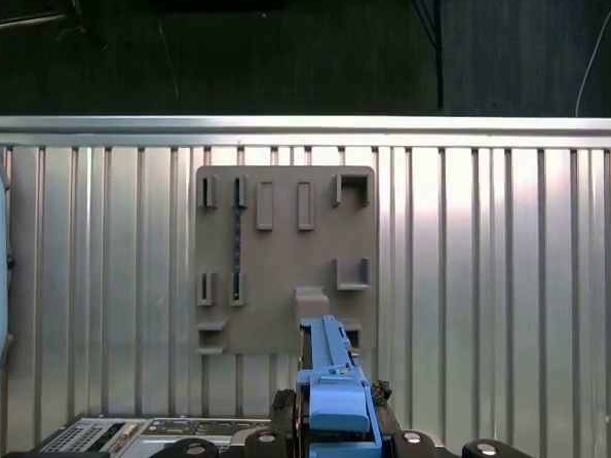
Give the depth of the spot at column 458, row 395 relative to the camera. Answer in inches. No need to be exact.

18 inches

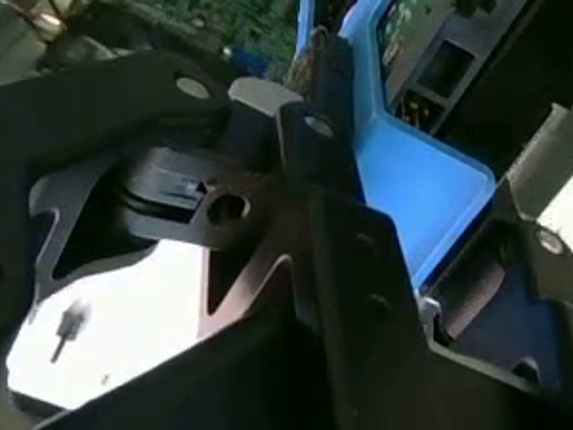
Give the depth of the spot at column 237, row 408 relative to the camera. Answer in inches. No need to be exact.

3 inches

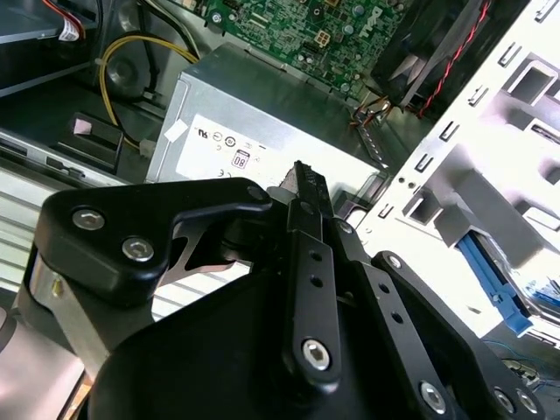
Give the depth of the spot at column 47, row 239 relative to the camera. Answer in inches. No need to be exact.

3 inches

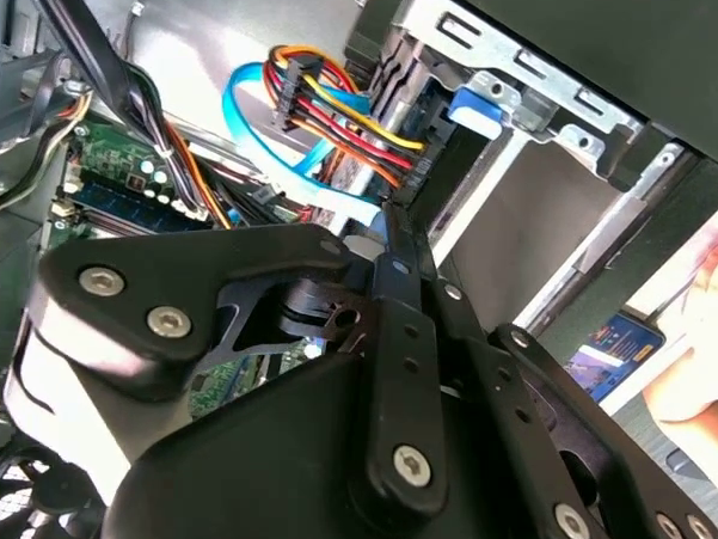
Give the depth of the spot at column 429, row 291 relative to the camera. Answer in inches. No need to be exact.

5 inches

